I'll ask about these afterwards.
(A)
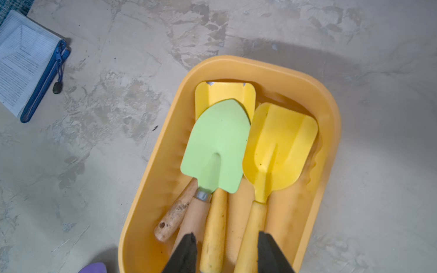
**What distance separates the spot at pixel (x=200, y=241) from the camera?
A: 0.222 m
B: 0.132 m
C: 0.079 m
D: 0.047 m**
A

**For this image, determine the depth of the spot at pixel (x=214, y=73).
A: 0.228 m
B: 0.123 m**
A

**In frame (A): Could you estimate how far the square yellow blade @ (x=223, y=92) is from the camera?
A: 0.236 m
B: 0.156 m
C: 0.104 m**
A

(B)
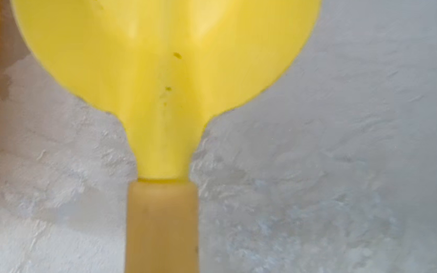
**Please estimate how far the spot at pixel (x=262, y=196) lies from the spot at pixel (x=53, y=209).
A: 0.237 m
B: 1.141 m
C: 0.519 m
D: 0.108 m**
D

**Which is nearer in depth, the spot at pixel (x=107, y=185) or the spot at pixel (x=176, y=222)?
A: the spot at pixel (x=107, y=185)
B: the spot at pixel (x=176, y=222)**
B

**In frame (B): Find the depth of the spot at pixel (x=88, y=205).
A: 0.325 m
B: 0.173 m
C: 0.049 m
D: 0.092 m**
B

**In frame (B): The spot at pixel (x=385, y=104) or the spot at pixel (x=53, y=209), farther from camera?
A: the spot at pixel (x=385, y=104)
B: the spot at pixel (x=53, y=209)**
A

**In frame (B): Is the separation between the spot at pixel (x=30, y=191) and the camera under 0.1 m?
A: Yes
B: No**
B

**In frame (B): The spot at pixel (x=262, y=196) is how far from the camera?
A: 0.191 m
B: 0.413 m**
A

